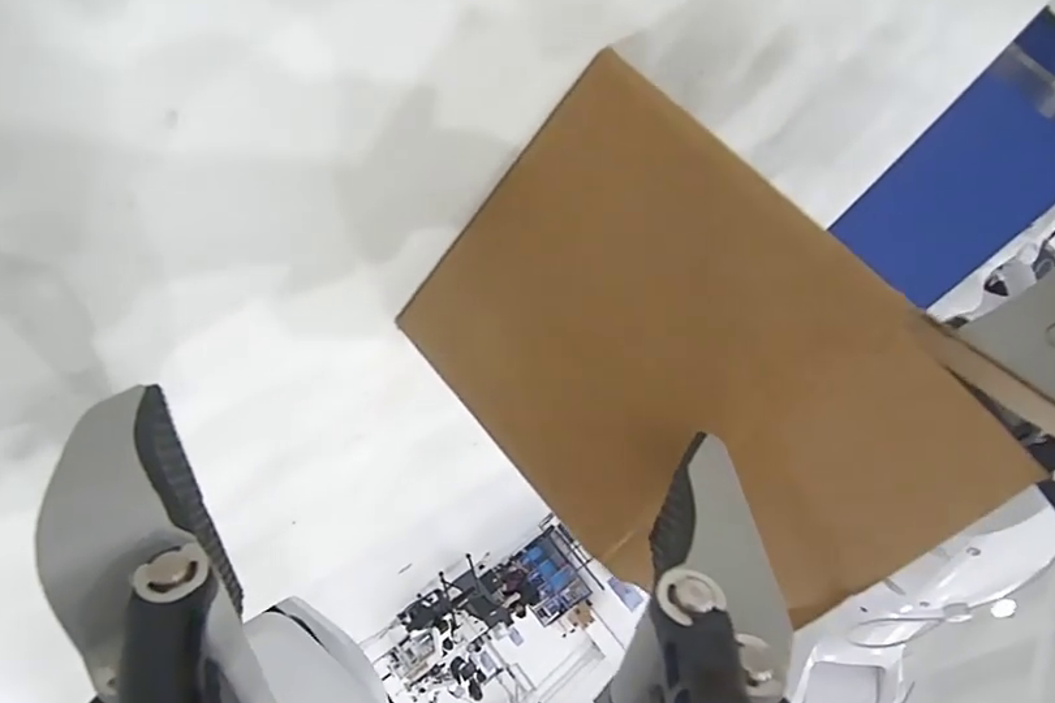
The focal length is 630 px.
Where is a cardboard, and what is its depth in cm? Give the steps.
Position in the image: (633, 293)
Endpoints: (486, 203), (909, 562)
Size in pixels = sqrt((909 - 486)^2 + (562 - 203)^2) = 555 px
True size: about 11.9 cm
Distance from the camera = focal length * true size / size in pixels = 630 * 11.9 / 555 = 13.5 cm
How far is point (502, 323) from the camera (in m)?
0.151
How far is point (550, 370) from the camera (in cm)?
14.8
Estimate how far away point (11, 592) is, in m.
0.154
